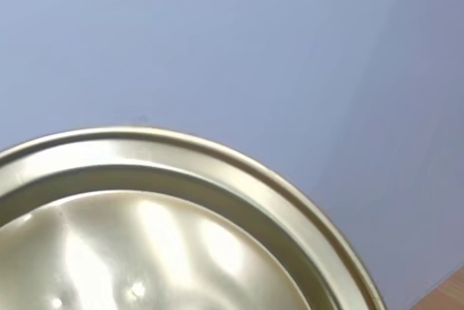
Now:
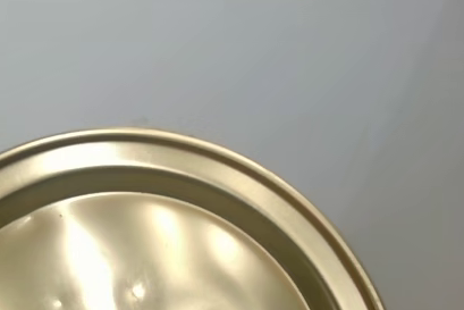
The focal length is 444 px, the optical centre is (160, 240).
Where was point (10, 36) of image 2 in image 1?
out of view
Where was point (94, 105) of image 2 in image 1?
[2, 13]
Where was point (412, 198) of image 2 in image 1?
[406, 137]
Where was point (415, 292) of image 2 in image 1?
[406, 246]
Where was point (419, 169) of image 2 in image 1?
[415, 102]
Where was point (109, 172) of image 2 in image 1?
moved
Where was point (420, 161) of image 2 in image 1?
[416, 92]
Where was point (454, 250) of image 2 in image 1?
[448, 197]
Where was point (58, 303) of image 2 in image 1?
moved
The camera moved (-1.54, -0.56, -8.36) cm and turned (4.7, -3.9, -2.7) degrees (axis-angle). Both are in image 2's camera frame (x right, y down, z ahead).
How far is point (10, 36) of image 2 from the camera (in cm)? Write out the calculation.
Same point in image 1: out of view, so can't triangulate
Depth ≈ 31.7 cm
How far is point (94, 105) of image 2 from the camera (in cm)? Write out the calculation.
Same point in image 1: (2, 13)
Lens distortion: small
Without the rotation = (2, 13) rotated by (-4.7, 3.9, 2.7) degrees = (50, 55)
Shift in y = 55 - 105 = -50 px
Pixels from centre = 55 - 240 = -185 px
Depth = (focal length * move down - pixels from centre * move ahead) / shift = (444 * (-0.56) - (-185) * (-8.36)) / (-50) = (-248.64 - 1546.6) / (-50) = -1795.24 / (-50) = 35.9 cm
